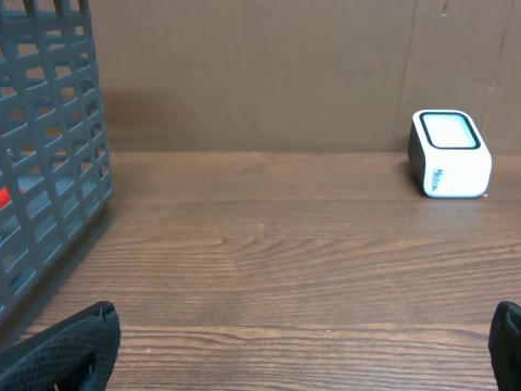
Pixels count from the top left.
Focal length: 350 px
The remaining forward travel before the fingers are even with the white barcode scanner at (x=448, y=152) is 37.5 cm.
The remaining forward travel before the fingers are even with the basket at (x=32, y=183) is 18.1 cm.
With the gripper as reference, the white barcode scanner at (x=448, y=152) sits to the right.
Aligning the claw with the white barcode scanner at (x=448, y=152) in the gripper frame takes 19.7 cm to the right and 8.0 cm down.
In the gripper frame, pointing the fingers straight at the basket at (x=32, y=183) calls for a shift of 21.1 cm to the left and 3.9 cm down.
